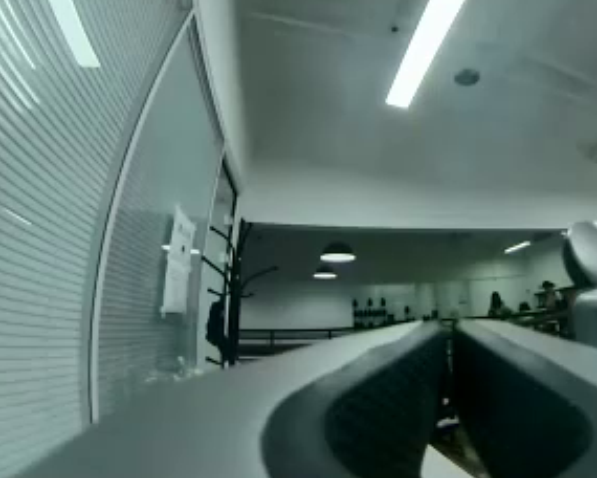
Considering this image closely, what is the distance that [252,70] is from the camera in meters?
2.589

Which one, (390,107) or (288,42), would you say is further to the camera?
(390,107)

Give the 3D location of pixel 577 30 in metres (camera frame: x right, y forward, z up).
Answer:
(2.398, 1.679, 1.910)

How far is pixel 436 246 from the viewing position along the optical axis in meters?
5.329

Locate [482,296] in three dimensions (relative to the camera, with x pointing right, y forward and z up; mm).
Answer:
(3002, 4813, -1123)

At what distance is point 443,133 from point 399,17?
1.679 m

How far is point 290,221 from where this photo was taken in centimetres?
316.4

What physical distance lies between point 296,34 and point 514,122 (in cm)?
287.7

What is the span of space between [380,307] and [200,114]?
4.703 meters

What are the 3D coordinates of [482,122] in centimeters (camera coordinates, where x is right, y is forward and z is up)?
(222.6, 329.0, 144.2)

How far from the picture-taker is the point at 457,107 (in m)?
3.131

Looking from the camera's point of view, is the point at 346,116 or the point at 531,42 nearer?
the point at 531,42

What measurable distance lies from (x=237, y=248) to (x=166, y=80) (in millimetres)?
849

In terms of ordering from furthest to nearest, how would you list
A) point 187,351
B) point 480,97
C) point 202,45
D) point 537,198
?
point 537,198 → point 480,97 → point 187,351 → point 202,45

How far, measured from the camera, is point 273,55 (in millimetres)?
2786

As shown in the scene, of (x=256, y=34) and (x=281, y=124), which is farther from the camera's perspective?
(x=281, y=124)

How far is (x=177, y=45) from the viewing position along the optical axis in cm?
111.7

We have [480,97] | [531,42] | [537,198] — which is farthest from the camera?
[537,198]

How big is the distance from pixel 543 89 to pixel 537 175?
1303 millimetres

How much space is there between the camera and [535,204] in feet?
10.534

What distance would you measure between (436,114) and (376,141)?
0.875 m

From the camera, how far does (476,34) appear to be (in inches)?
83.40

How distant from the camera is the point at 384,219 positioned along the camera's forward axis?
125.25 inches
